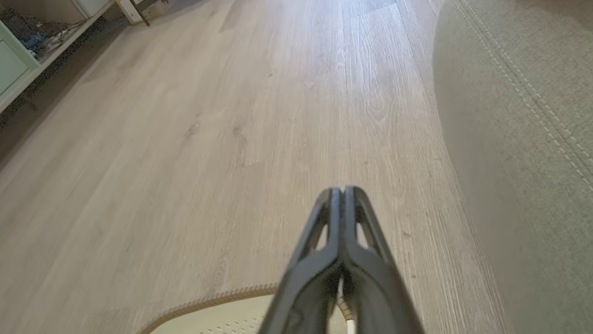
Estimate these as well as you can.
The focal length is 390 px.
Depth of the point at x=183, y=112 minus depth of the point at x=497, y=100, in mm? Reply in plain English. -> The distance from the camera to the point at x=183, y=112 minus the distance to the point at x=497, y=100 comes out to 982 millimeters.
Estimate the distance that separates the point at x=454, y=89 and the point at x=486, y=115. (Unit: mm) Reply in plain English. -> The Euclidean distance from the point at x=454, y=89 to the point at x=486, y=115 measures 73 millimeters.
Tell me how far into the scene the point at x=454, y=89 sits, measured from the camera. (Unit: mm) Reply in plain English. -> The camera depth at the point at x=454, y=89 is 342 millimeters.
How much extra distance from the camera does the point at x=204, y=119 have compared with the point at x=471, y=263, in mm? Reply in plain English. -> The point at x=204, y=119 is more remote from the camera than the point at x=471, y=263 by 625 millimeters.
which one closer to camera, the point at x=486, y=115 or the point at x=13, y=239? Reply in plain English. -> Comparing how far the point at x=486, y=115 and the point at x=13, y=239 are from the camera, the nearer is the point at x=486, y=115.
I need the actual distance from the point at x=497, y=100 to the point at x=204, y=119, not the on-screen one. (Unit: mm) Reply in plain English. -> The point at x=497, y=100 and the point at x=204, y=119 are 988 millimeters apart.
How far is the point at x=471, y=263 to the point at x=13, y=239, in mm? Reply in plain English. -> In the real scene, the point at x=471, y=263 and the point at x=13, y=239 are separated by 1177 millimeters, point to point.
